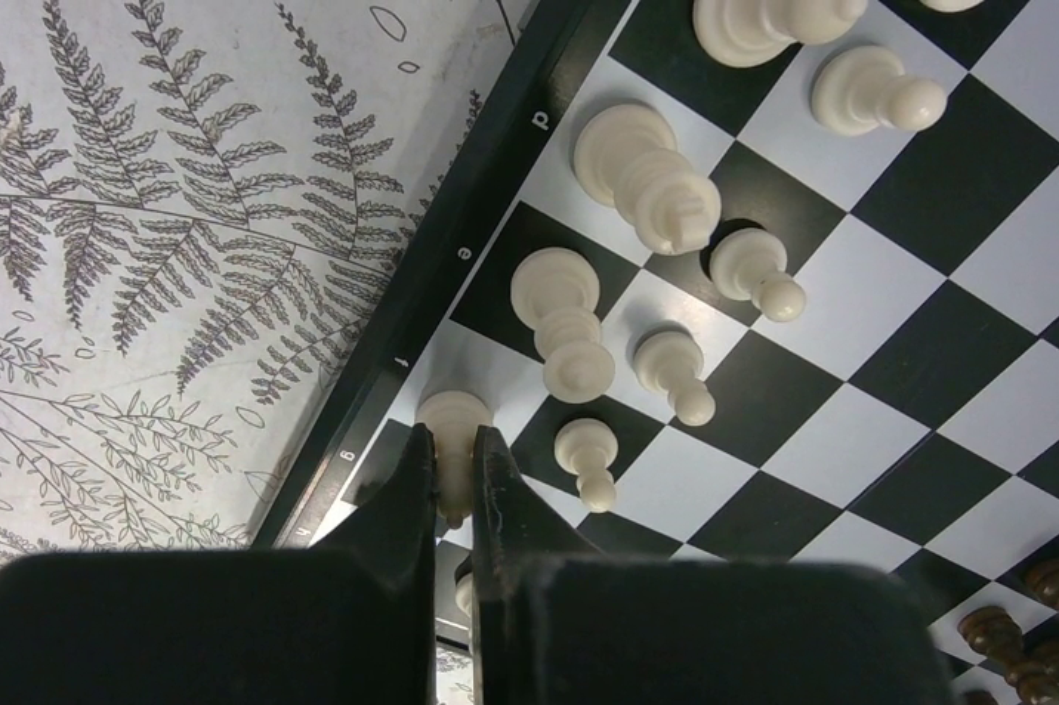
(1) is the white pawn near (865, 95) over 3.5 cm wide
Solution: no
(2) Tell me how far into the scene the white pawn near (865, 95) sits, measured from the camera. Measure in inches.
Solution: 4.5 in
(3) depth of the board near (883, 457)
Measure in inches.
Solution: 6.7 in
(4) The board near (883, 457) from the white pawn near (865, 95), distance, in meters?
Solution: 0.101 m
